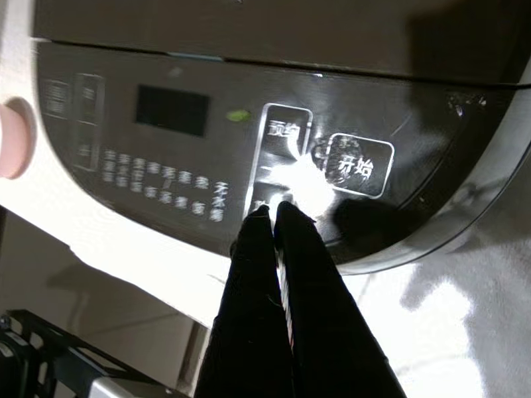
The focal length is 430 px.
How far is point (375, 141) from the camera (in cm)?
13.1
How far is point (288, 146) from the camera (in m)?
0.148
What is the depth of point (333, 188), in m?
0.141
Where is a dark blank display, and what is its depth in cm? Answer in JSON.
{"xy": [170, 109], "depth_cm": 17.6}
